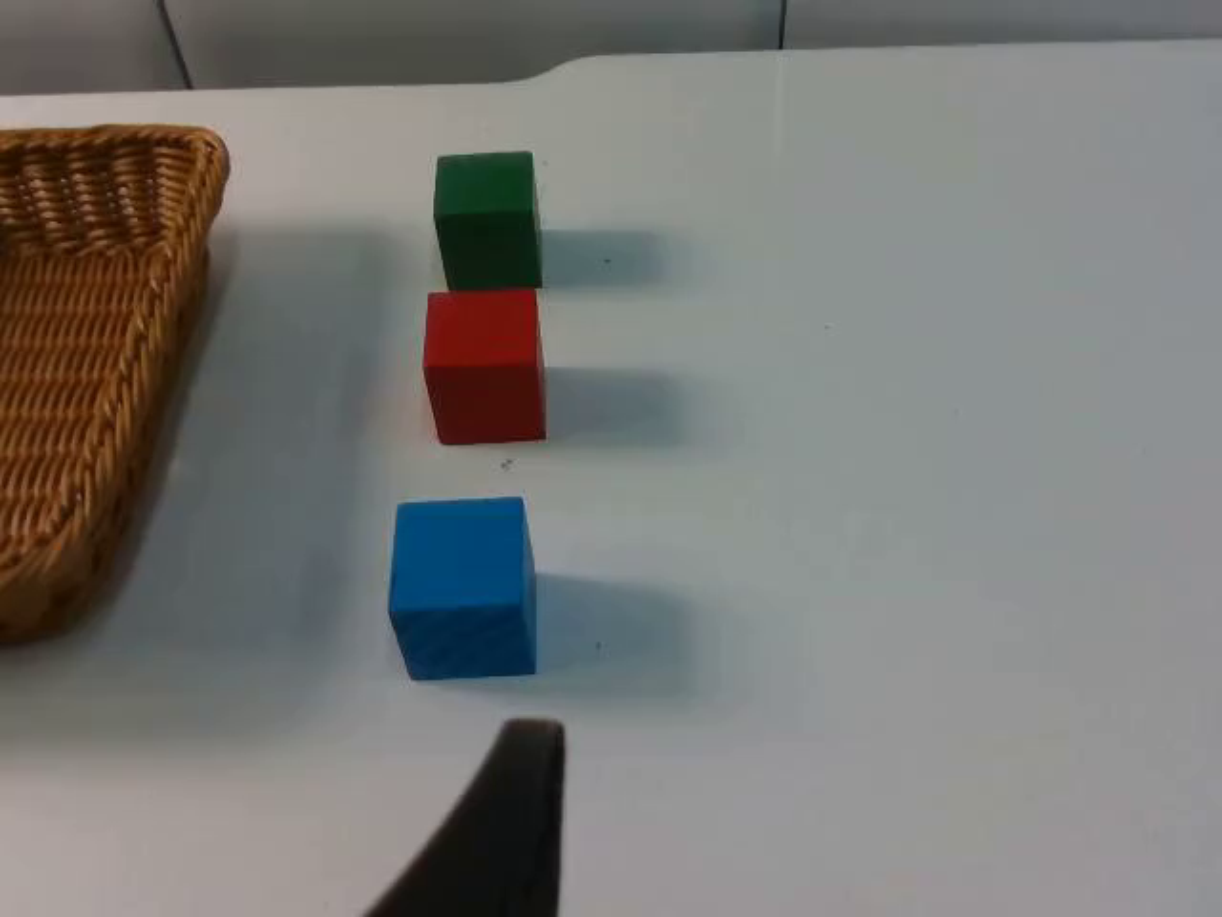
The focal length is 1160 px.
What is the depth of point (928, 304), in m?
0.58
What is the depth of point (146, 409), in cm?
50.7
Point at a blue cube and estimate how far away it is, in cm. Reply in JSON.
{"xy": [463, 585], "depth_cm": 41.6}
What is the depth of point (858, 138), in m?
0.68
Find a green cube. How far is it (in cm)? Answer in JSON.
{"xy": [485, 218], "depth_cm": 56.7}
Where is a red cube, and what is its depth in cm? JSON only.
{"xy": [485, 365], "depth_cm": 49.3}
